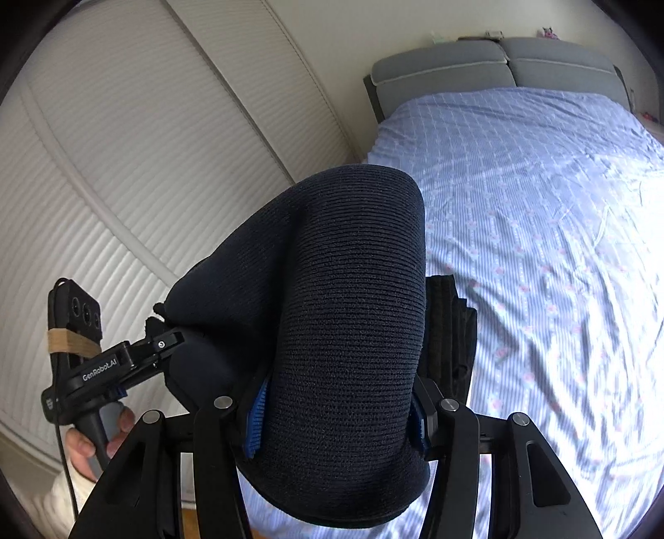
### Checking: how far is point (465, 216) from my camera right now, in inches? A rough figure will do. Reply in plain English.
Relative to the camera, point (465, 216) sits at a depth of 22 inches.

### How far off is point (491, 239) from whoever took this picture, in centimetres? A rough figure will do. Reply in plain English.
Point (491, 239) sits 47 centimetres from the camera.

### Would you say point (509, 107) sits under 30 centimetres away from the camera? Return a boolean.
False

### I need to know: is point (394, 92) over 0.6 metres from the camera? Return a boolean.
True

